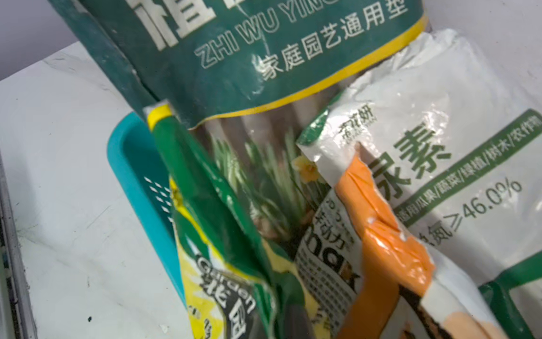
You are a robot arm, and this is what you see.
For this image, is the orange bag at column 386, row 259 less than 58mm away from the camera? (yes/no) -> No.
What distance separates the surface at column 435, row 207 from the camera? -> 166mm.
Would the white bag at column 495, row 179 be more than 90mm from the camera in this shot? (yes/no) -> Yes.
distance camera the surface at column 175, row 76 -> 170mm.
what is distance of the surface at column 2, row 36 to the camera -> 491mm.
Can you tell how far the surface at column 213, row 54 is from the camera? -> 171mm.
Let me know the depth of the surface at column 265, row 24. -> 161mm.
